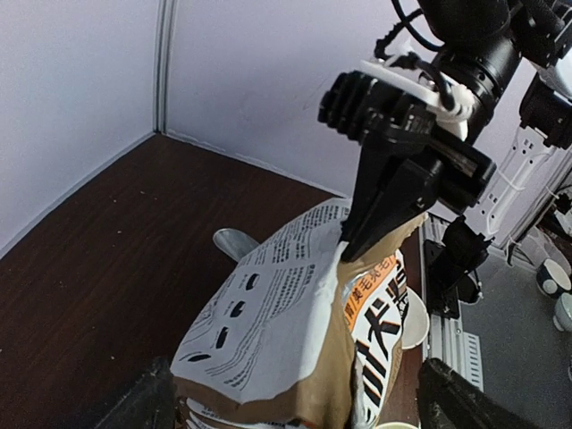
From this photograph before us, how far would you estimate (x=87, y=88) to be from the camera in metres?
0.456

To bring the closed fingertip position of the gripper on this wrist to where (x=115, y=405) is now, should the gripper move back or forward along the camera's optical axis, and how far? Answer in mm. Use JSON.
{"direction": "back", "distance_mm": 34}

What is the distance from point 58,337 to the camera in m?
0.299

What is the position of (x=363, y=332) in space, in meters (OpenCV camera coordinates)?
(0.050, 0.078, 0.204)

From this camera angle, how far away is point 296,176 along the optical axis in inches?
29.60

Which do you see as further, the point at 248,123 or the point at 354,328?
the point at 248,123

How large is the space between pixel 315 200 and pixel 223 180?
20.3 centimetres

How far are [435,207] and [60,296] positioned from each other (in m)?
0.810

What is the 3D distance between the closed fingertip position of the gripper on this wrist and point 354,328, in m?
0.116

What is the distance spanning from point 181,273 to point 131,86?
473 mm

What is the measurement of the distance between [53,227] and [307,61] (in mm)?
600

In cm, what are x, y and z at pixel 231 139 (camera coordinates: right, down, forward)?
(-15.8, -21.4, 73.7)

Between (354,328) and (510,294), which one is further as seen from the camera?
(510,294)

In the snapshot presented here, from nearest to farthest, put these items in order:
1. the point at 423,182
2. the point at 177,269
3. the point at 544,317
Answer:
the point at 423,182, the point at 177,269, the point at 544,317

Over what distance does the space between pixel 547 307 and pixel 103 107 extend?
3.787 feet

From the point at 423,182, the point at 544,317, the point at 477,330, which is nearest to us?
the point at 423,182

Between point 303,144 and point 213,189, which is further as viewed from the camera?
point 303,144

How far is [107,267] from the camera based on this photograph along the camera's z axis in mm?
402

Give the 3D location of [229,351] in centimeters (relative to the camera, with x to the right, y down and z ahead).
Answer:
(-4.2, 8.2, 17.9)

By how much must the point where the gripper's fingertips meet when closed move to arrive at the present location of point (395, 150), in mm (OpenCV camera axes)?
(36, -80, 10)

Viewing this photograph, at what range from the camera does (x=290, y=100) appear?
0.642 meters

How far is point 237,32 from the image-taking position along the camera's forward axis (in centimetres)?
56.9

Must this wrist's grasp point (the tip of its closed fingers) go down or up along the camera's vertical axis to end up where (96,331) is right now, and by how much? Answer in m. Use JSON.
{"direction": "down", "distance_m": 0.091}

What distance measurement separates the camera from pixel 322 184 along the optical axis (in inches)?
29.38

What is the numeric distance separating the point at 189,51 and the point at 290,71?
0.257m

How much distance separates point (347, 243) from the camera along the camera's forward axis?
0.634ft

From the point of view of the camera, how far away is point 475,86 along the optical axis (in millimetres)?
151
